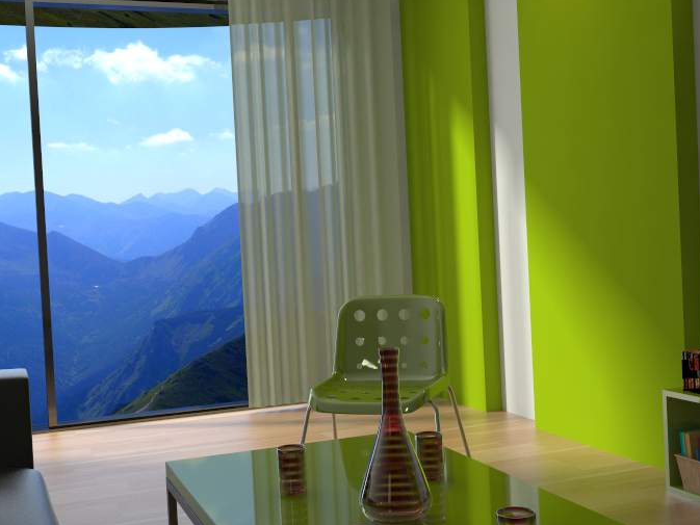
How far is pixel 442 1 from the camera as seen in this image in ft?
17.4

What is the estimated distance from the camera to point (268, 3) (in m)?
5.42

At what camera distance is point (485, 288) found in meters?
5.08

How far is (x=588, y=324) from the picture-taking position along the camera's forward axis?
4.16 m

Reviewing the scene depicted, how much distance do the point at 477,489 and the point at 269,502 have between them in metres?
0.53

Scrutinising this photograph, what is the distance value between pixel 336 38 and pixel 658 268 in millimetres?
2660

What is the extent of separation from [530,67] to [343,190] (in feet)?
4.99

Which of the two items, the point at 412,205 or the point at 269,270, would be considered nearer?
the point at 269,270

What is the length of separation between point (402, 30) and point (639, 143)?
2450 millimetres

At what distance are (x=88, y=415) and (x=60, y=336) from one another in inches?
40.3

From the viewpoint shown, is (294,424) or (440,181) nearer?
(294,424)

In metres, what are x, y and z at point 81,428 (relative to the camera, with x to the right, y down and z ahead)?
(-1.51, 0.93, 5.17)

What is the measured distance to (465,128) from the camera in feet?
16.8

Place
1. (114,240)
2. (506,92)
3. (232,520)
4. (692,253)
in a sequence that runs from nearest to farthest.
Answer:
(232,520) → (692,253) → (506,92) → (114,240)

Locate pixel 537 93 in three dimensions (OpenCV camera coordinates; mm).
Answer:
(901, -816, 4442)

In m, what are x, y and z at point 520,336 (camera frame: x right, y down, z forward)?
(0.91, 0.39, 4.91)

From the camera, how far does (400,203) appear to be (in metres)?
5.87

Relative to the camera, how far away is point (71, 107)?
11089mm

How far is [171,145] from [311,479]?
933 cm

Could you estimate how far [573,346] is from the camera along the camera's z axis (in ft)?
14.0

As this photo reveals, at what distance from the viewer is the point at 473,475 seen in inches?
97.8

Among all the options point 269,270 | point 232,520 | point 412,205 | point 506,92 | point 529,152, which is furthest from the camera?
point 412,205
